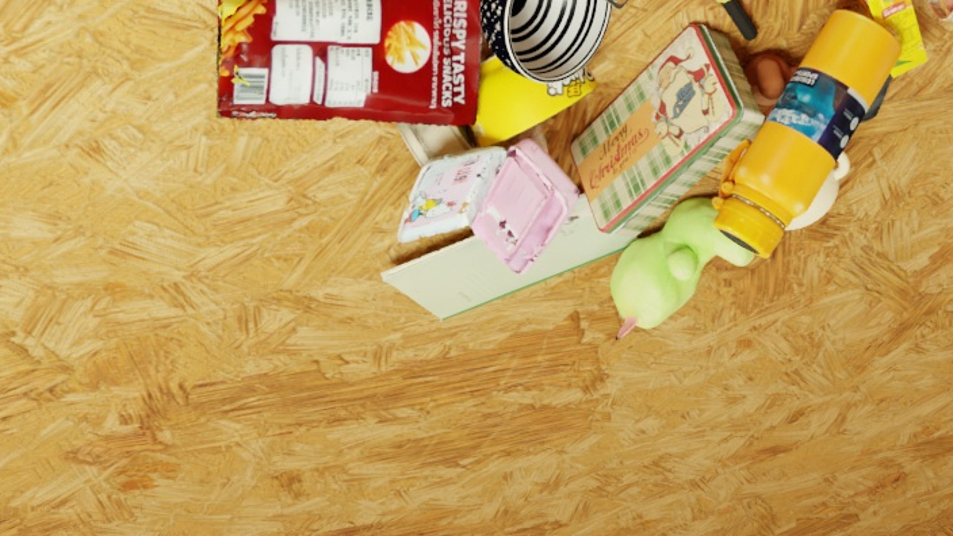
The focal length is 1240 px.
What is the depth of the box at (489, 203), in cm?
111.5
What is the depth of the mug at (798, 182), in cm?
130.6
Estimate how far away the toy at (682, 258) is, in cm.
140.3
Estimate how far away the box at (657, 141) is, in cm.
118.7
